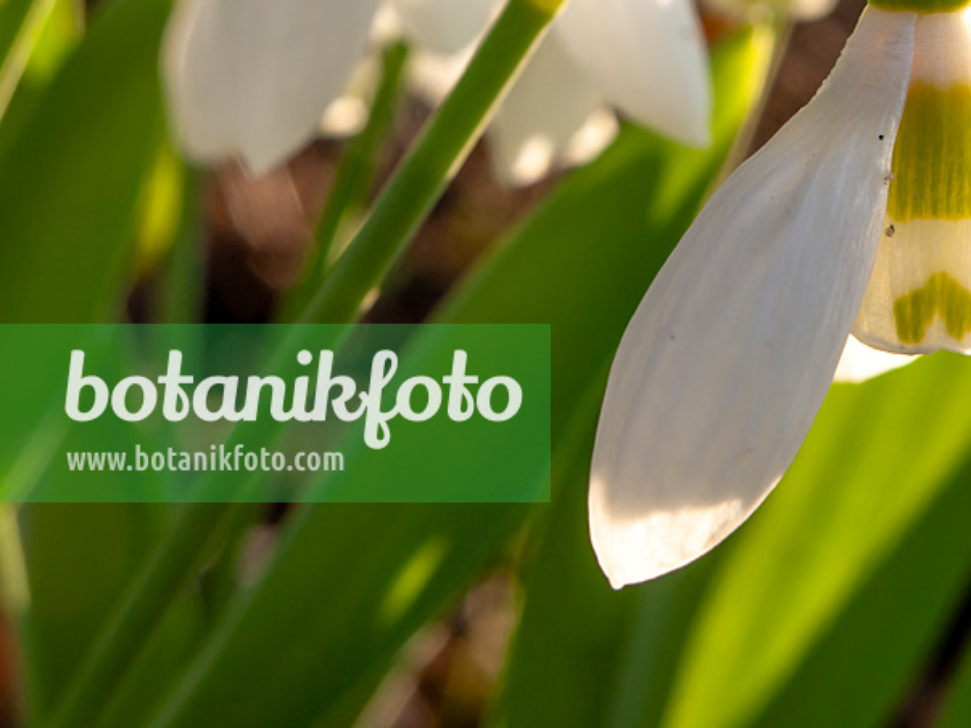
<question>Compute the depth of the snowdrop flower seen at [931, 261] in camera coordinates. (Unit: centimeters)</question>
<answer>9.2 cm.</answer>
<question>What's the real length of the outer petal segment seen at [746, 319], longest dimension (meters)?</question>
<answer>0.023 m.</answer>
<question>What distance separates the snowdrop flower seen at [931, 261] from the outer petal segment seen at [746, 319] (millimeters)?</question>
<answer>10 mm.</answer>
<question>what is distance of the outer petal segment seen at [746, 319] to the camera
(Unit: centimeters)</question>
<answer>8.5 cm.</answer>
